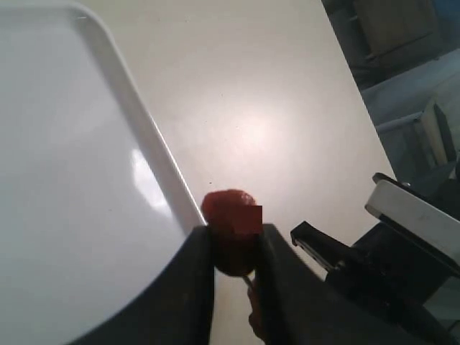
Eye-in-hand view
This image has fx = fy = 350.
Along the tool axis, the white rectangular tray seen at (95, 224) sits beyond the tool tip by 11 cm.
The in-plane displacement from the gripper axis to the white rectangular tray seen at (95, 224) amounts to 9 cm to the left and 6 cm down.
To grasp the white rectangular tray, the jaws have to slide left.
